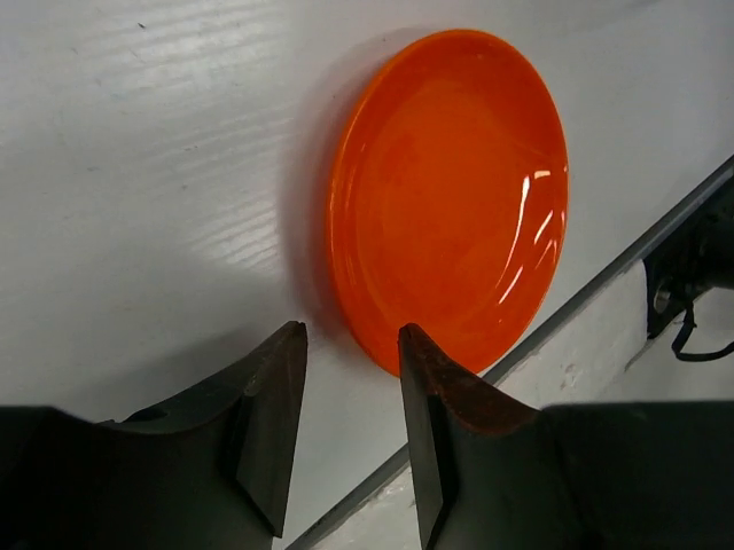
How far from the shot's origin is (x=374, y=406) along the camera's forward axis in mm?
206

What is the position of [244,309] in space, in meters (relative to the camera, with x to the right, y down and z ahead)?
(-0.045, 0.010, 0.159)

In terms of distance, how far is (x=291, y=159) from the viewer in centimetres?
16.0

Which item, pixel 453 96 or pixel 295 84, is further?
pixel 453 96

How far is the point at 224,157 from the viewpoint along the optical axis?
14.5cm

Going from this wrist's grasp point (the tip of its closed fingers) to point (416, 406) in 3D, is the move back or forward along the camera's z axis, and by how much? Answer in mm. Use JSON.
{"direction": "back", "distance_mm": 52}

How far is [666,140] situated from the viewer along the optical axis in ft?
1.132

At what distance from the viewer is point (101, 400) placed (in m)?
0.136

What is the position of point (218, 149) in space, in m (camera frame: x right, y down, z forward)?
(-0.049, -0.042, 0.144)

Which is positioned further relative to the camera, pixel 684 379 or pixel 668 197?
pixel 684 379

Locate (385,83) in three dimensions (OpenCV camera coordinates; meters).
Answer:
(0.006, -0.073, 0.163)

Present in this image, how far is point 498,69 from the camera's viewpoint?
0.194 m

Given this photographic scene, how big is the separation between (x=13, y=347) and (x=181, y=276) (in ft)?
0.156

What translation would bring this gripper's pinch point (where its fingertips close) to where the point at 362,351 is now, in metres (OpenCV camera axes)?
(0.003, 0.014, 0.047)

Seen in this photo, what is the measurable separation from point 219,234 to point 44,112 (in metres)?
0.056

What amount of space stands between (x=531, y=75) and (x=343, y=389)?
16.3 centimetres

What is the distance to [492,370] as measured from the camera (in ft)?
0.861

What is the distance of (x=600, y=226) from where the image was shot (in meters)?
0.305

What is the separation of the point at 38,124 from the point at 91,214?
25 mm

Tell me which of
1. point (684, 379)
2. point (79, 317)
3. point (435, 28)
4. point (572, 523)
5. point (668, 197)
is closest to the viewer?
point (572, 523)

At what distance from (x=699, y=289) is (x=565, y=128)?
0.821 feet

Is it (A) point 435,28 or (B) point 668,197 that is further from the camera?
(B) point 668,197

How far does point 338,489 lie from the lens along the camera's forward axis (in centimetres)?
20.2

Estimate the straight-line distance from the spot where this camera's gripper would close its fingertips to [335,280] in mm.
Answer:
25

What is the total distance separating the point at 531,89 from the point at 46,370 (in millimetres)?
218

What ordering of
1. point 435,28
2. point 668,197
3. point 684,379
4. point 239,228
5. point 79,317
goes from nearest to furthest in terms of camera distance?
point 79,317 → point 239,228 → point 435,28 → point 668,197 → point 684,379

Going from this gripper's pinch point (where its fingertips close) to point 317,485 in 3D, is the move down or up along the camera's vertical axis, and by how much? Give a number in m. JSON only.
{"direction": "down", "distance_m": 0.072}
